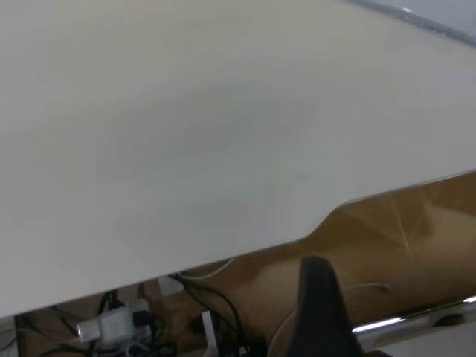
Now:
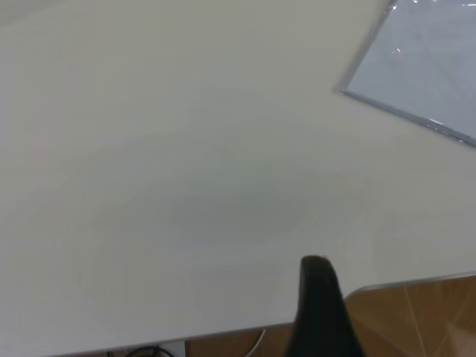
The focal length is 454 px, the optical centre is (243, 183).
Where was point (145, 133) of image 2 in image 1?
[101, 61]
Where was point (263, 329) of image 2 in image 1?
[253, 253]
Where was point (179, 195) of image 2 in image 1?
[150, 127]
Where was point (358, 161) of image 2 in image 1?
[335, 69]
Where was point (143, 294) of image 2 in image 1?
[130, 233]
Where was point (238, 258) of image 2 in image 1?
[220, 187]
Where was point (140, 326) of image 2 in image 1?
[132, 265]
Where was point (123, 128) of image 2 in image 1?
[76, 57]
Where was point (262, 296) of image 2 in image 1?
[249, 222]
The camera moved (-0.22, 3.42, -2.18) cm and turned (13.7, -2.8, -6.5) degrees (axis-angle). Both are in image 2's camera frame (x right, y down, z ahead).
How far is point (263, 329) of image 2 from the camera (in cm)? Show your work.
In image 1: (253, 253)
Lens distortion: small
With the camera's turn undone = (253, 253) rotated by (-13.7, 2.8, 6.5) degrees = (262, 373)
Parallax in y = 373 - 329 = 44 px
Pixels from centre = 373 - 183 = 190 px
Depth = (focal length * move down - pixels from centre * move ahead) / parallax = (454 * 3.42 - 190 * (-2.18)) / 44 = (1552.68 - (-414.2)) / 44 = 1966.88 / 44 = 44.7 cm
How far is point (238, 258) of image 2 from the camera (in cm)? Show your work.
In image 1: (220, 187)
Lens distortion: small
With the camera's turn undone = (220, 187) rotated by (-13.7, 2.8, 6.5) degrees = (235, 296)
Parallax in y = 296 - 258 = 38 px
Pixels from centre = 296 - 183 = 113 px
Depth = (focal length * move down - pixels from centre * move ahead) / parallax = (454 * 3.42 - 113 * (-2.18)) / 38 = (1552.68 - (-246.34)) / 38 = 1799.02 / 38 = 47.3 cm
